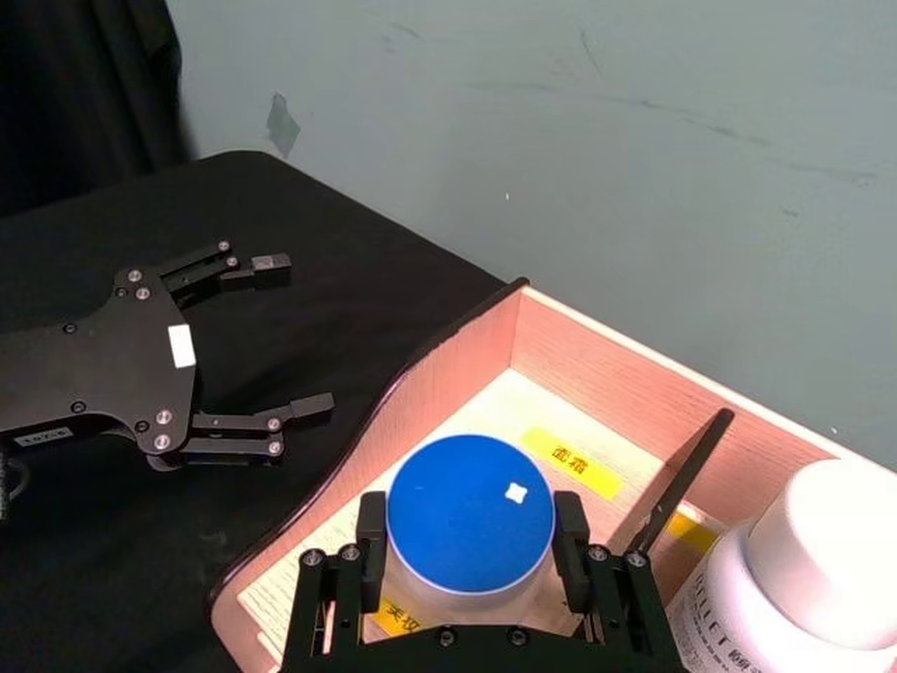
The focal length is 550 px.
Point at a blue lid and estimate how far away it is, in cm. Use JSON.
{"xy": [468, 505], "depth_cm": 15.3}
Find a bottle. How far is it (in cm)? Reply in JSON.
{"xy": [792, 595], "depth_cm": 12.3}
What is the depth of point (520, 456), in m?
0.162
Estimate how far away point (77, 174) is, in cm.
76.9
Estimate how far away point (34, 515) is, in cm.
32.0
